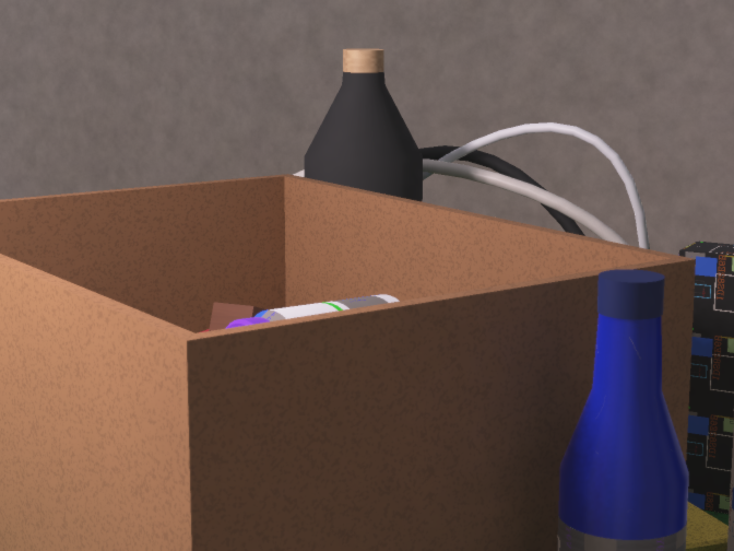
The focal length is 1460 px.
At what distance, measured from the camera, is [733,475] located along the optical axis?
0.81 meters

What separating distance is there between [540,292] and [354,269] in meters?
0.32

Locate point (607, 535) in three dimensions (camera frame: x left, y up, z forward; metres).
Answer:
(-0.109, -0.118, 0.660)

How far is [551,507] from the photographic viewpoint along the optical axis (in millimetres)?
729

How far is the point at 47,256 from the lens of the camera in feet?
3.19

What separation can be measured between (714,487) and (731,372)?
0.274ft

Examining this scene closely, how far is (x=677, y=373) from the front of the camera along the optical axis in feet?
2.52

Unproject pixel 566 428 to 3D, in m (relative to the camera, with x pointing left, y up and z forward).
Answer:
(-0.099, -0.076, 0.726)

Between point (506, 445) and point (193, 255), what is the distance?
0.39m

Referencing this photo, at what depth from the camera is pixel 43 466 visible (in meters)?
0.73

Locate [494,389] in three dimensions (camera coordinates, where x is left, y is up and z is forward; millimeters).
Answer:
(-61, -54, 693)

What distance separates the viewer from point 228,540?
0.62 metres

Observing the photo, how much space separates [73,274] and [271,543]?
0.40m

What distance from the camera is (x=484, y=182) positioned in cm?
112.4

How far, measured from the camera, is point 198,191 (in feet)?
3.38

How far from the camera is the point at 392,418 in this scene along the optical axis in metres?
0.66
